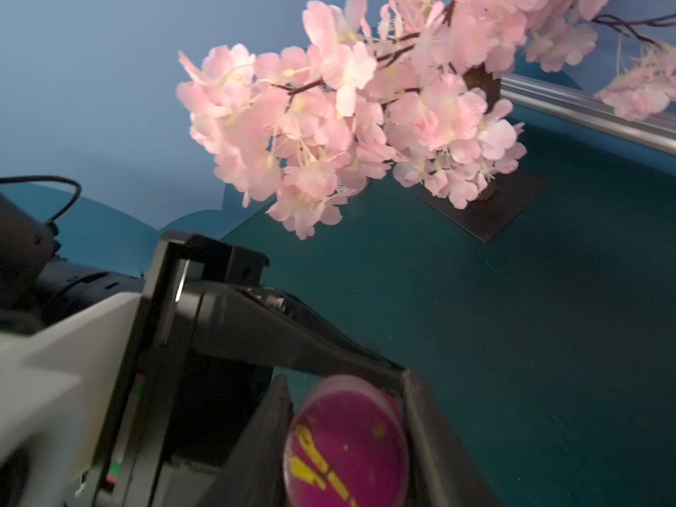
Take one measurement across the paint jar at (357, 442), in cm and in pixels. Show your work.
Real size ≈ 2.5 cm
Edge pixels: (286, 442), (406, 442)
Apparent size = 406 - 286 = 120 px
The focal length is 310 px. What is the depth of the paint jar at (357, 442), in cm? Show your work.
Depth = focal length * real size / apparent size = 310 * 2.5 / 120 = 6.5 cm
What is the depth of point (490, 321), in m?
0.385
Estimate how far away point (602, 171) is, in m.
0.463
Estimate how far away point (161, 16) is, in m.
0.489
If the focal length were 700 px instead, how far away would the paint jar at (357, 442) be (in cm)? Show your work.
Depth = focal length * real size / apparent size = 700 * 2.5 / 120 = 14.6 cm
